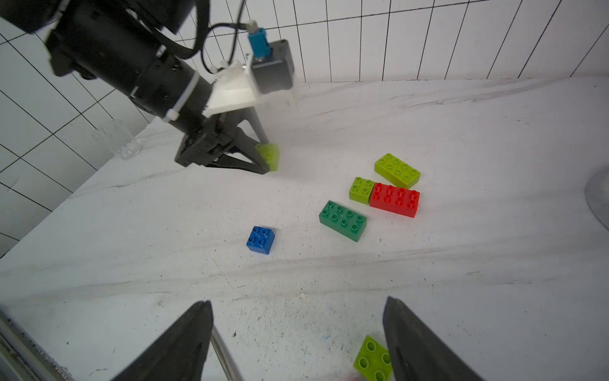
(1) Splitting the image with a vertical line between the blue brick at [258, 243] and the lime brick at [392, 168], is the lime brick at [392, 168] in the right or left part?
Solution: Right
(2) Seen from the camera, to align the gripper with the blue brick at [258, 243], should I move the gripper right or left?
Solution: Left
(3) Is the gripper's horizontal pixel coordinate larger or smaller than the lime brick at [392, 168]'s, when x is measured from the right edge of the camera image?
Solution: Larger
